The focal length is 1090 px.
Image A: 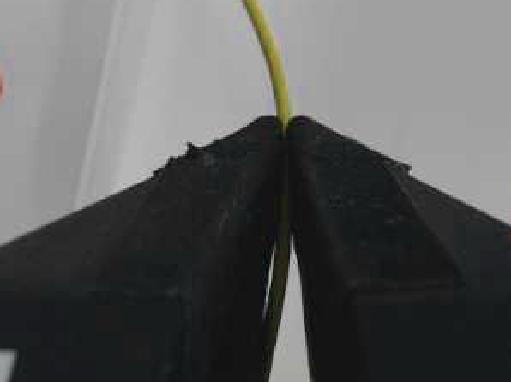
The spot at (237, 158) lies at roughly 132 mm from the camera.
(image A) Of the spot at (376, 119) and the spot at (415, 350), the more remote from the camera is the spot at (376, 119).
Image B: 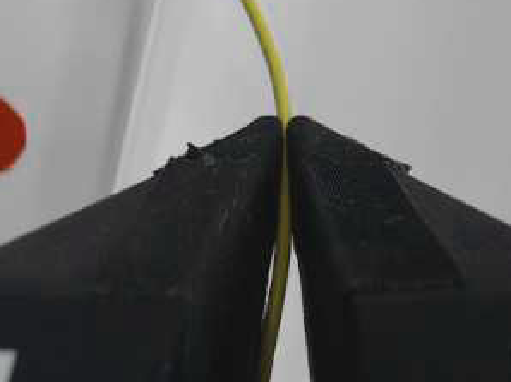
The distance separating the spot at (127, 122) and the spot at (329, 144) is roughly 69 mm.
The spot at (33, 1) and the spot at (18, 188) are 34 mm apart.
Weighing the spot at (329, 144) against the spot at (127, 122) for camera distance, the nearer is the spot at (329, 144).
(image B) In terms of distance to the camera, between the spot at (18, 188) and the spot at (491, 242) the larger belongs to the spot at (18, 188).
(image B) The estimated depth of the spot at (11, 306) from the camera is 75 mm.
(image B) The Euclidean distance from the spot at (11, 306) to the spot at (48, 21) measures 129 mm.
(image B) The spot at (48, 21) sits 196 mm from the camera.
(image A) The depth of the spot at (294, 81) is 217 mm.
